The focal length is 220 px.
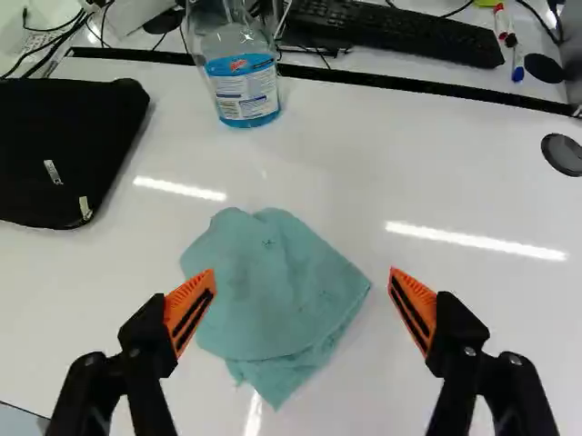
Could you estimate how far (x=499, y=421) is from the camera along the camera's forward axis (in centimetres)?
9.0

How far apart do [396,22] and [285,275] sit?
0.53 metres

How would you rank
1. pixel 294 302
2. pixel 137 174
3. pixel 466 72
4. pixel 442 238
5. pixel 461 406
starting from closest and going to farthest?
1. pixel 461 406
2. pixel 294 302
3. pixel 442 238
4. pixel 137 174
5. pixel 466 72

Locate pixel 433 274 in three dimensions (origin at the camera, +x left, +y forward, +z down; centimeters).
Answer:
(-18.3, 29.6, 6.7)

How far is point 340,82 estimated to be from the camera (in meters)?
0.42

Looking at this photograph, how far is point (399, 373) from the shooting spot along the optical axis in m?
0.25

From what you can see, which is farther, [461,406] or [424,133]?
[424,133]

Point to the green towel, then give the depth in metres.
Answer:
[273, 281], 0.259 metres

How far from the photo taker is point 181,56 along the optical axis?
0.43m

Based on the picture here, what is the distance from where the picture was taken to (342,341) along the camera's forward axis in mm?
263

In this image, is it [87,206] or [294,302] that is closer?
[294,302]

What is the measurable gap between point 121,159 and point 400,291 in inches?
16.79

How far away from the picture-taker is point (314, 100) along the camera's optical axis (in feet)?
1.32

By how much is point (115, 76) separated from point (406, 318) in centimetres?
62.3

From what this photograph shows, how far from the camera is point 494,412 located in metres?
0.10

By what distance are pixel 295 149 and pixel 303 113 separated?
80 millimetres

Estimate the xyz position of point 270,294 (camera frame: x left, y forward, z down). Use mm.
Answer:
(34, 258, 82)

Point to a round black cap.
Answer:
(562, 154)

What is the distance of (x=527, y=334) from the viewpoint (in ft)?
0.89
